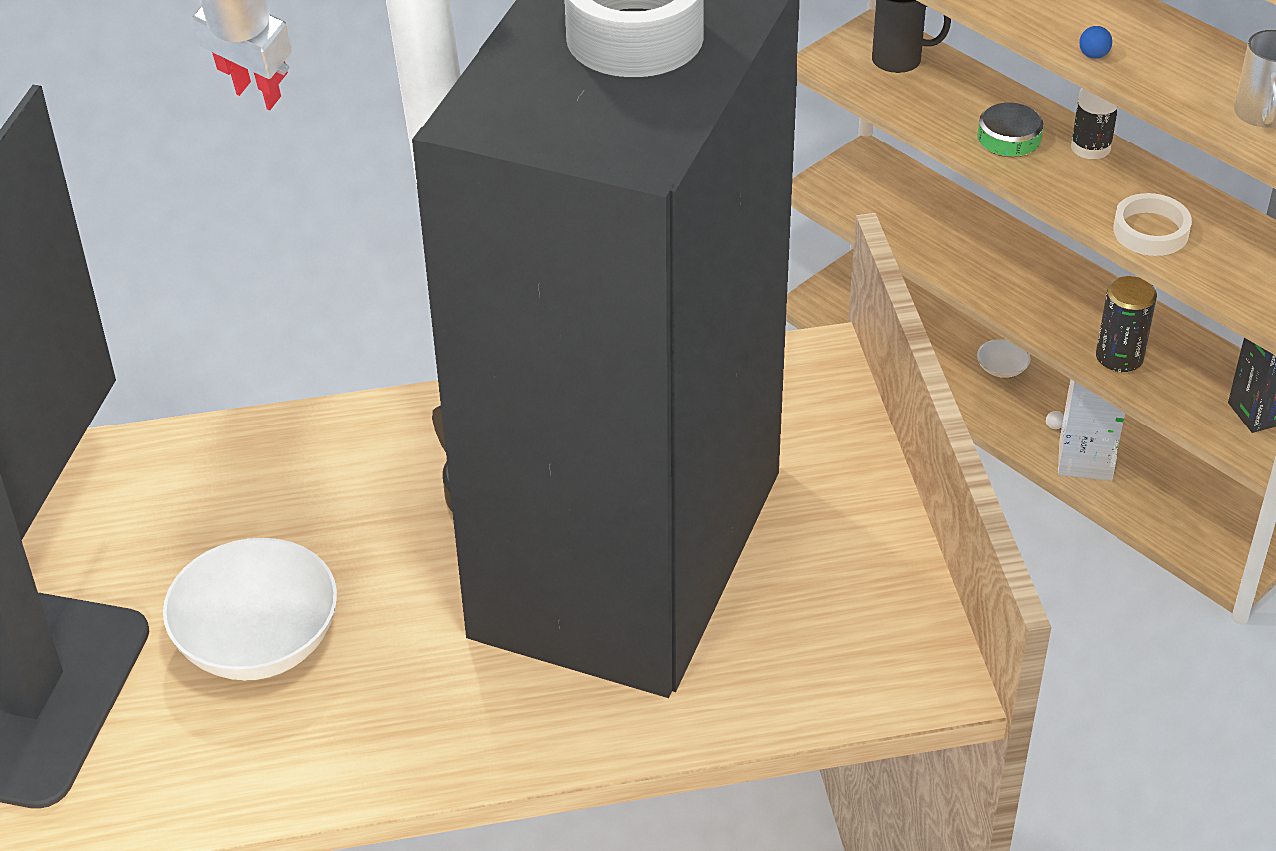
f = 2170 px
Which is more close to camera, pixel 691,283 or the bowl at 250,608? pixel 691,283
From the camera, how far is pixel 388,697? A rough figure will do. 191 cm
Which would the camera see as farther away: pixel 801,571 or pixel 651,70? pixel 801,571
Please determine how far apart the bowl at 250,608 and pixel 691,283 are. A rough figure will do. 60 cm
